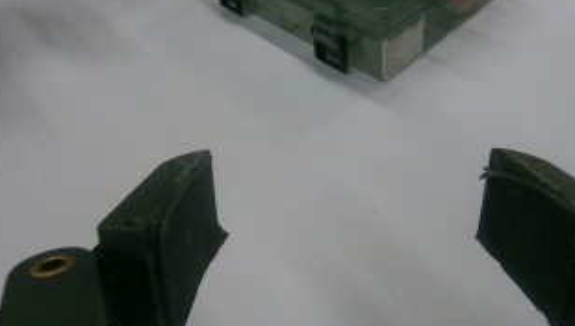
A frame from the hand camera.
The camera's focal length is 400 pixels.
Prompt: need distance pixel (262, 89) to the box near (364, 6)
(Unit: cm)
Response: The actual distance between pixel (262, 89) and the box near (364, 6) is close to 8.5cm.

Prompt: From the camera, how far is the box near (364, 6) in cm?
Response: The camera is separated from the box near (364, 6) by 21.7cm.

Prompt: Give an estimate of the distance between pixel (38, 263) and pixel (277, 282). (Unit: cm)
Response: The direct distance between pixel (38, 263) and pixel (277, 282) works out to 12.1cm.

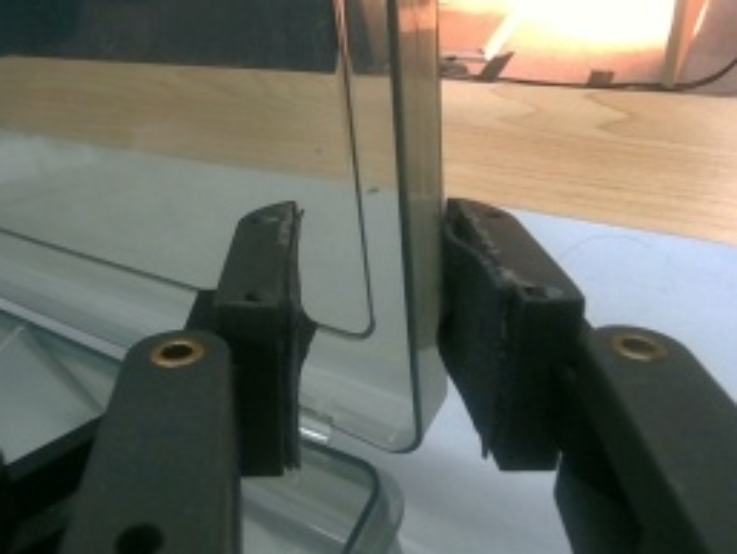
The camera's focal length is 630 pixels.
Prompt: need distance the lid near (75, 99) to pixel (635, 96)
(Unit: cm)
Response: The actual distance between the lid near (75, 99) and pixel (635, 96) is close to 21.4cm.

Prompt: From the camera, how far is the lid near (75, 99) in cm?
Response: The camera is separated from the lid near (75, 99) by 14.3cm.

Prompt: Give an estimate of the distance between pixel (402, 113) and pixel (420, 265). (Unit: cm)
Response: The direct distance between pixel (402, 113) and pixel (420, 265) works out to 2.4cm.

